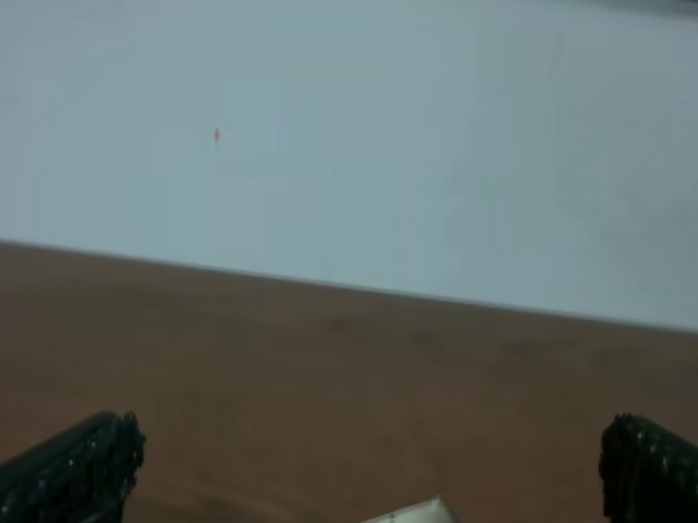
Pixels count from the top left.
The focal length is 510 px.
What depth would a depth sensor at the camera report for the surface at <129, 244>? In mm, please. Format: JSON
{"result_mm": 641}

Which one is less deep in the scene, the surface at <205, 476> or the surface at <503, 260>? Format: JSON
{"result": "surface at <205, 476>"}

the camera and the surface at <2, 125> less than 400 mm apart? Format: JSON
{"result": false}

